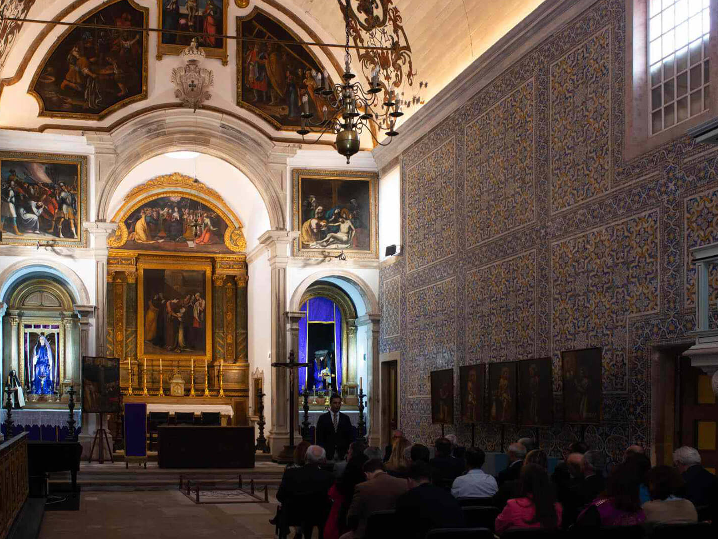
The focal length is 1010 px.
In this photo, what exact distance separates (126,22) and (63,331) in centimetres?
824

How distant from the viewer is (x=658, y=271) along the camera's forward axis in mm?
11979

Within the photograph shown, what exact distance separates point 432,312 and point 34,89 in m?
9.94

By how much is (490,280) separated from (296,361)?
22.2 ft

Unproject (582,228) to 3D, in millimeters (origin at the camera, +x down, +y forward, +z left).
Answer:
(-562, 13949, -3092)

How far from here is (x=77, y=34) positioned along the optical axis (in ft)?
72.4

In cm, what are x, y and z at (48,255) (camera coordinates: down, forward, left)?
(-30, 2214, 681)

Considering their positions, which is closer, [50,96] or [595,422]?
[595,422]

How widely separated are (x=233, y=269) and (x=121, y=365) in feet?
13.7

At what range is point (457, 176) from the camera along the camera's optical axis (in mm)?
18497

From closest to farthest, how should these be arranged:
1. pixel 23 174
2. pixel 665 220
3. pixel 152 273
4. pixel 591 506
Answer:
1. pixel 591 506
2. pixel 665 220
3. pixel 23 174
4. pixel 152 273

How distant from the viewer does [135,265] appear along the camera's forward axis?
93.7ft

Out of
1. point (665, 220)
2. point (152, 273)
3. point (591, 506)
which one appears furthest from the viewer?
point (152, 273)

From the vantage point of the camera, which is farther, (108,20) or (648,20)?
(108,20)

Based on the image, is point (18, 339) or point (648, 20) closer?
point (648, 20)

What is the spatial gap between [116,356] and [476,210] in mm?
13822

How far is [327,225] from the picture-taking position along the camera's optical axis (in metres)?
23.4

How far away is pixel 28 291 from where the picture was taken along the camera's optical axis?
84.7ft

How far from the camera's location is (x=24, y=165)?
72.2 feet

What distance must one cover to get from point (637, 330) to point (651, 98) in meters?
2.91

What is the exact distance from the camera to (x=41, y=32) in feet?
70.7

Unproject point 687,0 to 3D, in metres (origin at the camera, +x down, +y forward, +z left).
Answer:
(-3.19, 11.99, -3.91)

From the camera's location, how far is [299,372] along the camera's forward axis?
82.7 feet
